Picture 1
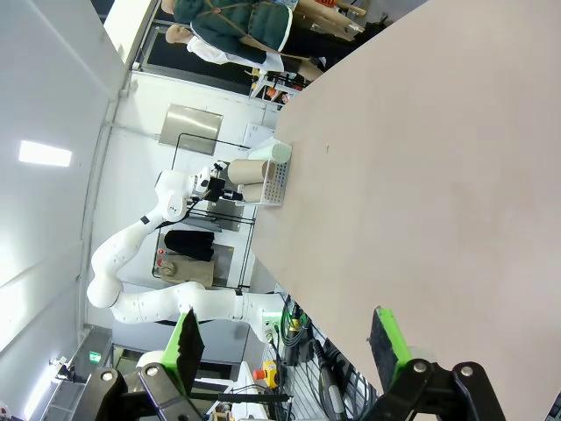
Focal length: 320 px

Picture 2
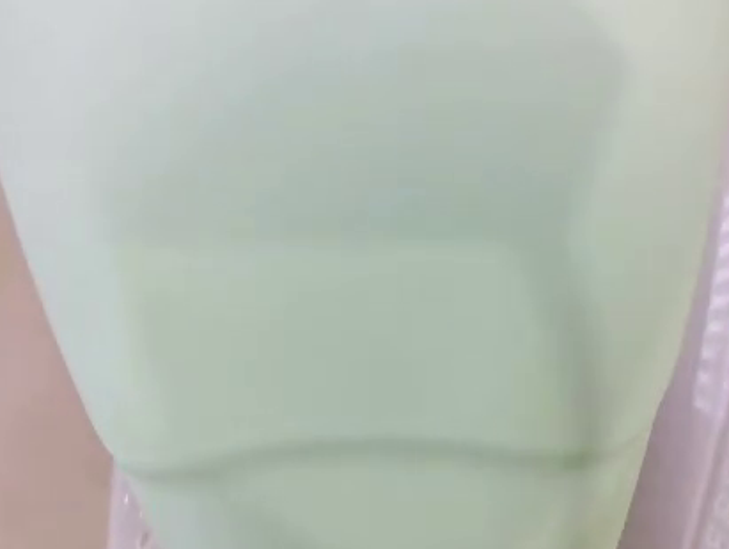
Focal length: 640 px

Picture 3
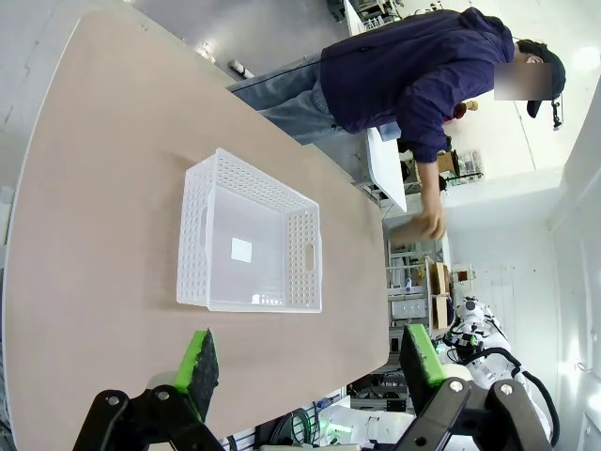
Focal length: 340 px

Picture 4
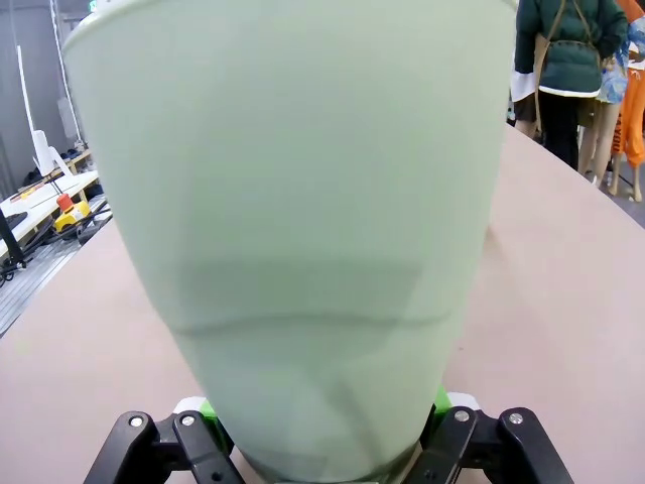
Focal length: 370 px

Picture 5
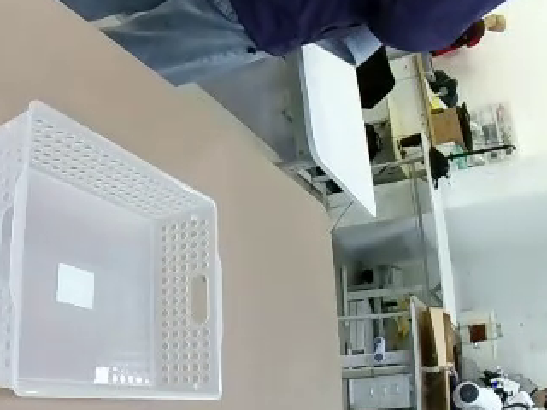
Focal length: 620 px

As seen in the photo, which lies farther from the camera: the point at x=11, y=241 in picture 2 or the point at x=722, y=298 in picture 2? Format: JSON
{"value": "point at x=11, y=241 in picture 2"}
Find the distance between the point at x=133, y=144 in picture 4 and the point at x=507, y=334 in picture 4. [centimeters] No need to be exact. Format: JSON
{"value_cm": 20}
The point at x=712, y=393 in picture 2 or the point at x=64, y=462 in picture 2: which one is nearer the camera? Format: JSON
{"value": "point at x=712, y=393 in picture 2"}
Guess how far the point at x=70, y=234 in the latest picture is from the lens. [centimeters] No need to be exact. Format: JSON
{"value_cm": 63}
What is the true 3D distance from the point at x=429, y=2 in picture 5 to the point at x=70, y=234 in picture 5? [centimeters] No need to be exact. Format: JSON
{"value_cm": 71}
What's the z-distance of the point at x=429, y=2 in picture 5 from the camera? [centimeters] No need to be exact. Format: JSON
{"value_cm": 99}
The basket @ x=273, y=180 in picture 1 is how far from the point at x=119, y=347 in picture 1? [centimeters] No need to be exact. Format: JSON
{"value_cm": 411}
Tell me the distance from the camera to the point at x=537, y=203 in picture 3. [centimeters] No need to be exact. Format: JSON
{"value_cm": 347}
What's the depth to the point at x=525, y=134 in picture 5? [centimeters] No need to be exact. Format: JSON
{"value_cm": 414}
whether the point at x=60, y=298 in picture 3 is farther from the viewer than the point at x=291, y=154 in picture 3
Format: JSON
{"value": false}
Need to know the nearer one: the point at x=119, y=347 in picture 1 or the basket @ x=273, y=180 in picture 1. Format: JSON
{"value": "basket @ x=273, y=180 in picture 1"}
